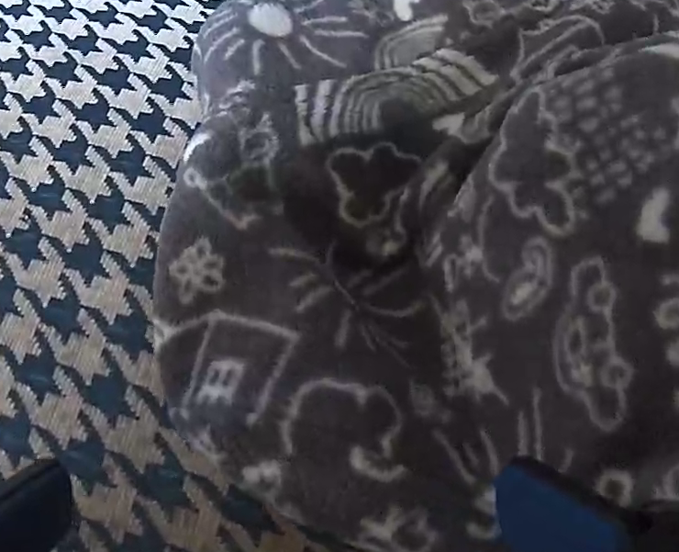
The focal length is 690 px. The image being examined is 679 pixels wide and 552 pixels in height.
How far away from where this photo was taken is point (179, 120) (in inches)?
9.97

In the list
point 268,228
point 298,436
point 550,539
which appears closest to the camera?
point 550,539

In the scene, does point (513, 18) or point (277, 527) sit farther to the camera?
point (513, 18)

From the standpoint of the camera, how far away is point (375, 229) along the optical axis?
0.21 metres

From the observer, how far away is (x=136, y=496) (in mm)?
176

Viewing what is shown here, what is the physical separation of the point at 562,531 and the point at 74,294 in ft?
0.54

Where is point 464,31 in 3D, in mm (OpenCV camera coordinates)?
(46, -89, 236)

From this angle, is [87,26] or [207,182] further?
[87,26]

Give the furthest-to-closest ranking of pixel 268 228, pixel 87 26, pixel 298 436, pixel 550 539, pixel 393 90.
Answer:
1. pixel 87 26
2. pixel 393 90
3. pixel 268 228
4. pixel 298 436
5. pixel 550 539

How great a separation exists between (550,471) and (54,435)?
0.14 m

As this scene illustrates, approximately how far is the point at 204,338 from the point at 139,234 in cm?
6.6

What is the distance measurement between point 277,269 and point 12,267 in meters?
0.10

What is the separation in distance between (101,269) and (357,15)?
12.7 centimetres

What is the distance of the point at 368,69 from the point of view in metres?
0.23

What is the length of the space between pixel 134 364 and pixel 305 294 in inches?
2.42

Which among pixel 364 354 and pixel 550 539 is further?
pixel 364 354

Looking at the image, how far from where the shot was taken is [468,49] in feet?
0.76

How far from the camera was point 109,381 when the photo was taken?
19.3cm

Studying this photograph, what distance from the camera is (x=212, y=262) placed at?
0.18 metres

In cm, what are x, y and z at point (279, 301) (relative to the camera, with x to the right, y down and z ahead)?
(-1.5, 0.6, 17.3)

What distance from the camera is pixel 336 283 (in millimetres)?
181

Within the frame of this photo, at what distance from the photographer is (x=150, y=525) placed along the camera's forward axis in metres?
0.17

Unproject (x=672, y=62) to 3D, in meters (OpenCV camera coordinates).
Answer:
(0.077, -0.049, 0.139)
